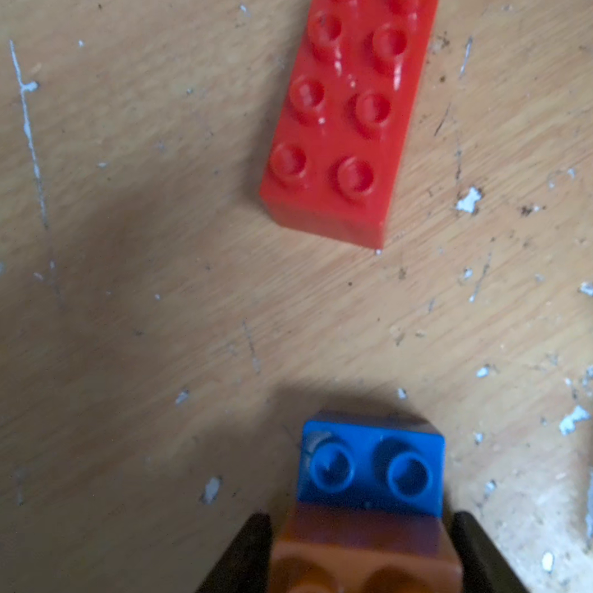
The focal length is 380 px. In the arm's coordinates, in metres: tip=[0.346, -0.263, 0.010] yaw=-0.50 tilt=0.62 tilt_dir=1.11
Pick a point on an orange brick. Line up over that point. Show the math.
Orange brick: pixel (363, 588)
Where the gripper would land: (351, 530)
Gap right in the image ≈ 0.003 m
Gap up in the image ≈ 0.001 m
Image right, in the arm's axes = (cos(yaw), sin(yaw)) = (cos(-0.50), sin(-0.50)) = (0.878, -0.479)
Image up, in the arm's axes = (-sin(yaw), cos(yaw)) = (0.479, 0.878)
Move = gap right * image right + gap up * image up = 0.003 * (0.878, -0.479) + 0.001 * (0.479, 0.878) = (0.003, -0.001) m
Target = tip + move = (0.346, -0.263) + (0.003, -0.001) = (0.349, -0.264) m
Distance to move = sqrt(0.003^2 + (-0.001)^2) = 0.003 m
Lined up before moving (within 0.02 m)? 0.003 < 0.02, so yes
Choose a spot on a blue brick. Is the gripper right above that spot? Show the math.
Blue brick: pixel (372, 473)
Where the gripper would land: (351, 530)
Gap right in the image ≈ 0.005 m
Gap up in the image ≈ 0.016 m
Image right, in the arm's axes = (cos(yaw), sin(yaw)) = (cos(-0.50), sin(-0.50)) = (0.878, -0.479)
Image up, in the arm's axes = (-sin(yaw), cos(yaw)) = (0.479, 0.878)
Move = gap right * image right + gap up * image up = 0.005 * (0.878, -0.479) + 0.016 * (0.479, 0.878) = (0.012, 0.012) m
Target = tip + move = (0.346, -0.263) + (0.012, 0.012) = (0.358, -0.251) m
Distance to move = sqrt(0.012^2 + 0.012^2) = 0.017 m
Lined up (within 0.02 m)? 0.017 < 0.02, so yes
